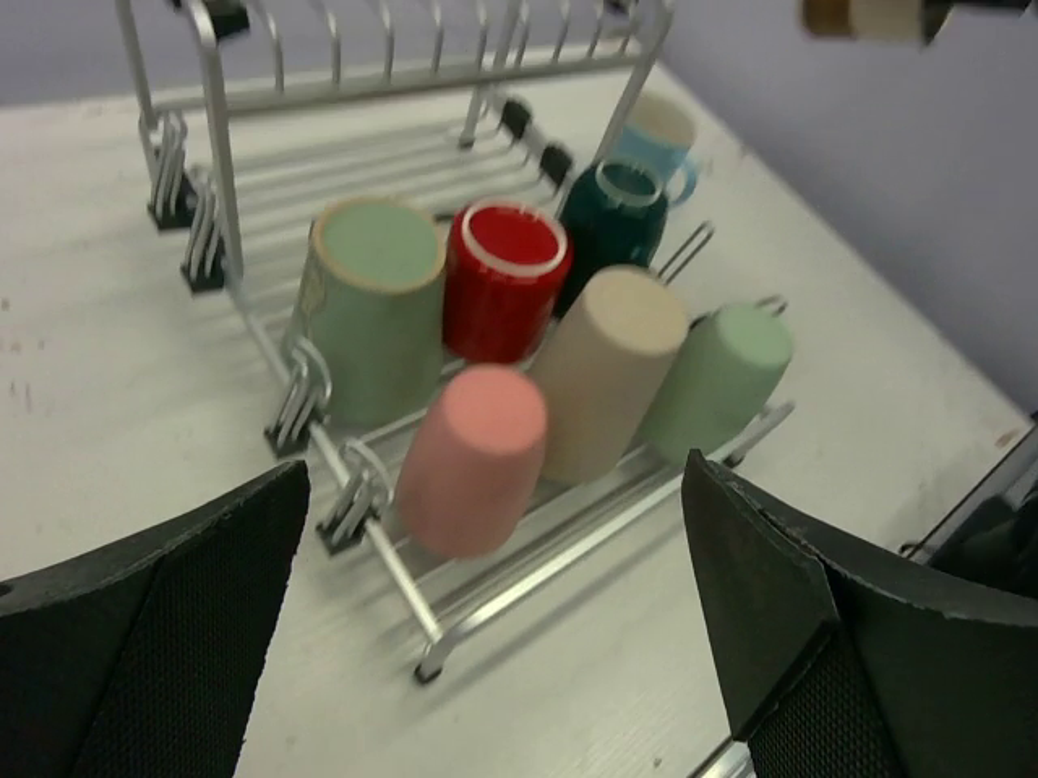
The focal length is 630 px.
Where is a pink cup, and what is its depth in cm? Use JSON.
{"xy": [474, 461], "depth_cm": 30.1}
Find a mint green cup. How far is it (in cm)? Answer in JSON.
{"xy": [368, 303], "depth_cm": 33.2}
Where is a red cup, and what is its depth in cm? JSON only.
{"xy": [510, 252], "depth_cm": 40.3}
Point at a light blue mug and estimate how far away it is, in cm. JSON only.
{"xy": [657, 136], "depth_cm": 61.7}
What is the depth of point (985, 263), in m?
0.698
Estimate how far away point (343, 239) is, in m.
0.341
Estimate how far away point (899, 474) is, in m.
0.579
